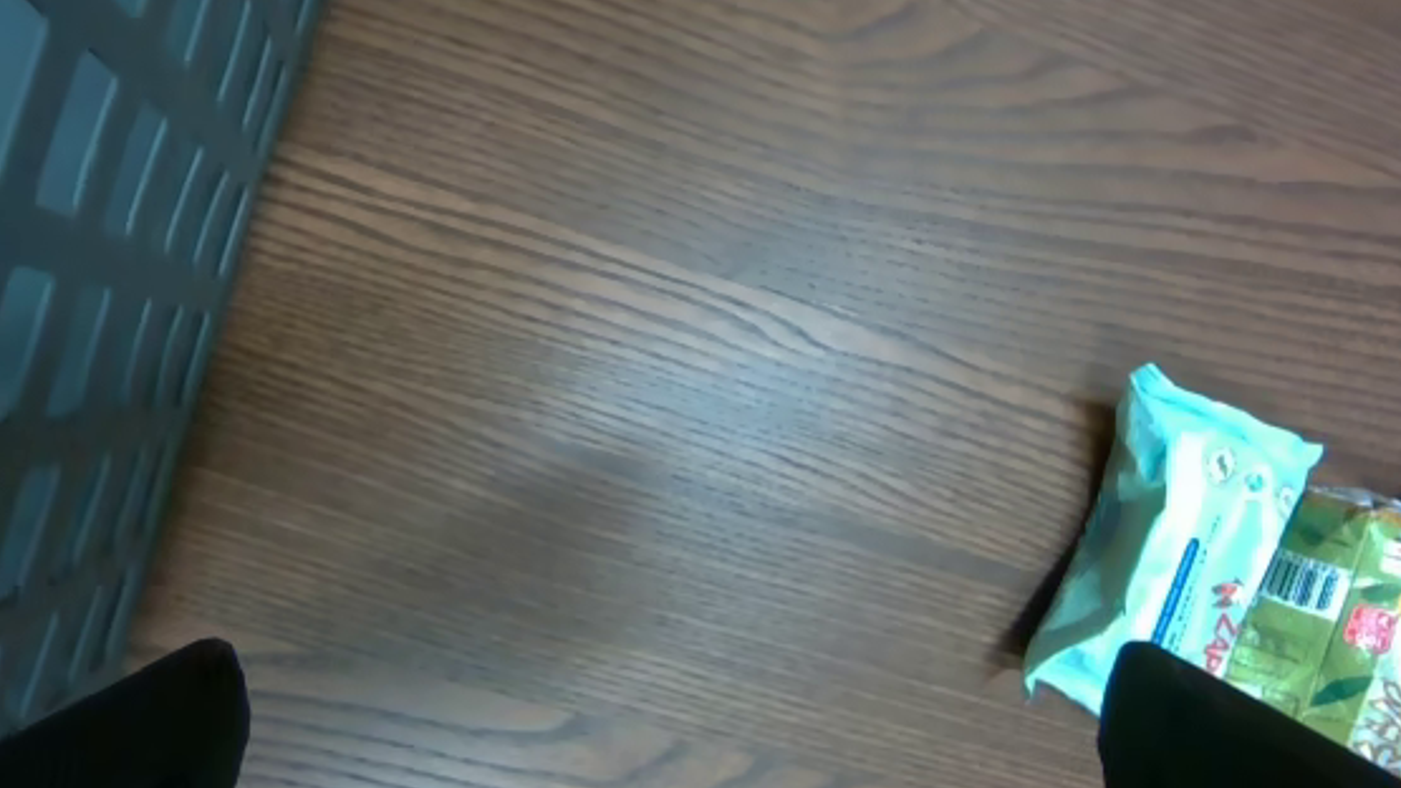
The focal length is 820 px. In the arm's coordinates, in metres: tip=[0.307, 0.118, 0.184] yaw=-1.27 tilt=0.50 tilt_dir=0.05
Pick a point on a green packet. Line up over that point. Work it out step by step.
Green packet: at (1349, 650)
Where the gripper would land: (584, 508)
Gap right in the image ~ 0.273 m
Gap up in the image ~ -0.050 m
Image right, in the arm's axes = (cos(yaw), sin(yaw)) = (cos(-1.27), sin(-1.27)) = (0.296, -0.955)
Image up, in the arm's axes = (-sin(yaw), cos(yaw)) = (0.955, 0.296)
Move = gap right * image right + gap up * image up = 0.273 * (0.296, -0.955) + (-0.050) * (0.955, 0.296) = (0.033, -0.276) m
Target = tip + move = (0.307, 0.118) + (0.033, -0.276) = (0.340, -0.158) m
Distance to move = sqrt(0.033**2 + (-0.276)**2) = 0.278 m
Lined up already (within 0.02 m)? 0.278 >= 0.02, so no
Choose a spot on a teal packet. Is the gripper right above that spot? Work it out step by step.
Teal packet: at (1207, 471)
Where the gripper would land: (584, 508)
Gap right in the image ~ 0.213 m
Gap up in the image ~ 0.015 m
Image right, in the arm's axes = (cos(yaw), sin(yaw)) = (cos(-1.27), sin(-1.27)) = (0.296, -0.955)
Image up, in the arm's axes = (-sin(yaw), cos(yaw)) = (0.955, 0.296)
Move = gap right * image right + gap up * image up = 0.213 * (0.296, -0.955) + 0.015 * (0.955, 0.296) = (0.077, -0.199) m
Target = tip + move = (0.307, 0.118) + (0.077, -0.199) = (0.384, -0.081) m
Distance to move = sqrt(0.077**2 + (-0.199)**2) = 0.213 m
Lined up (within 0.02 m)? 0.213 >= 0.02, so no
